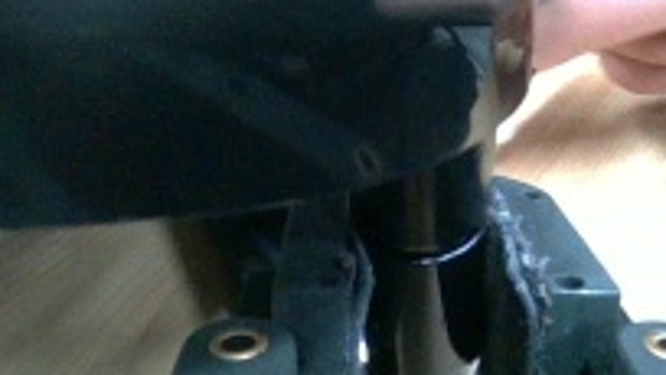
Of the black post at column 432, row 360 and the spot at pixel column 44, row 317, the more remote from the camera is the spot at pixel column 44, row 317.
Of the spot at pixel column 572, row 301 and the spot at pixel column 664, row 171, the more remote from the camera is the spot at pixel column 664, row 171.
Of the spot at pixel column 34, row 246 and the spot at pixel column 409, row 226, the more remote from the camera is the spot at pixel column 34, row 246.
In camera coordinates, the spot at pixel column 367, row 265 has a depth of 8.4 cm.
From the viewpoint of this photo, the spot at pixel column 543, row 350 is 7.4 cm away.
